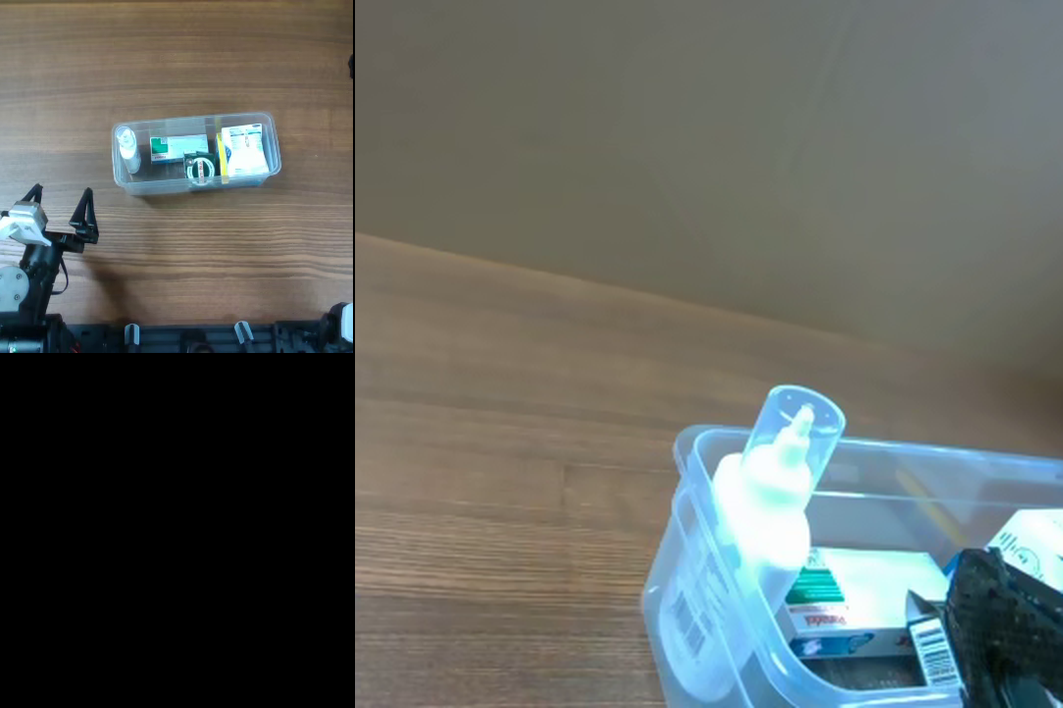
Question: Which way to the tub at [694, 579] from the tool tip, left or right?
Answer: right

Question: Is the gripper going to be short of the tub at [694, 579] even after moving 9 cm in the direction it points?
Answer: yep

